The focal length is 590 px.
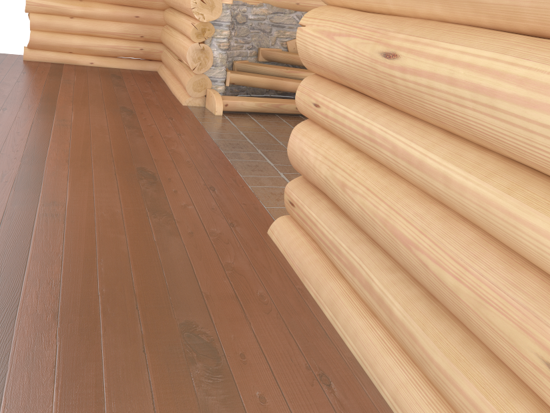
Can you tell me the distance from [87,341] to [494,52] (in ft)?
7.17

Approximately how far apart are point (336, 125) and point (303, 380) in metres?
1.46

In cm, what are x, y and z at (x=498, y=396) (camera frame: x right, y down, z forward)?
(80, 68, 214)

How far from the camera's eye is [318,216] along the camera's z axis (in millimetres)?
3693

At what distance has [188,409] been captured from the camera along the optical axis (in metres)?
2.47

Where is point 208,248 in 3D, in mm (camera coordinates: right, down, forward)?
(-444, 283, 3963)

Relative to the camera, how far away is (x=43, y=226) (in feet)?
13.0

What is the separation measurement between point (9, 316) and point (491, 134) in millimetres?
2384

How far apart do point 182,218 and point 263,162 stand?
188 cm

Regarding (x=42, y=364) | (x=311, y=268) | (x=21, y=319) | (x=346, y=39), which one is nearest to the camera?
(x=42, y=364)

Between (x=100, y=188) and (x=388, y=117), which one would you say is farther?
(x=100, y=188)

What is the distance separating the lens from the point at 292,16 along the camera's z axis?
966 cm

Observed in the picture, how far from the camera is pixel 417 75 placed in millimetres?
2537

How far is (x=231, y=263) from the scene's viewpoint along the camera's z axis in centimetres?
380

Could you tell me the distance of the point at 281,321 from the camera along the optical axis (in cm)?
321

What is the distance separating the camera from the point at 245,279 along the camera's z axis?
361 cm

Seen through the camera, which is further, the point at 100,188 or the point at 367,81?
the point at 100,188

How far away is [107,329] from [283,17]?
7.66m

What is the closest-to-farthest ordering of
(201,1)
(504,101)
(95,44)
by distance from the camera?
1. (504,101)
2. (201,1)
3. (95,44)

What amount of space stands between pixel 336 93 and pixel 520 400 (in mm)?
2053

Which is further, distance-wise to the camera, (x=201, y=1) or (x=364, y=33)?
(x=201, y=1)

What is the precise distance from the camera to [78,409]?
2.39 m

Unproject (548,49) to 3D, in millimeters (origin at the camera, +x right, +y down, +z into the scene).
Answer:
(915, -525, 1965)
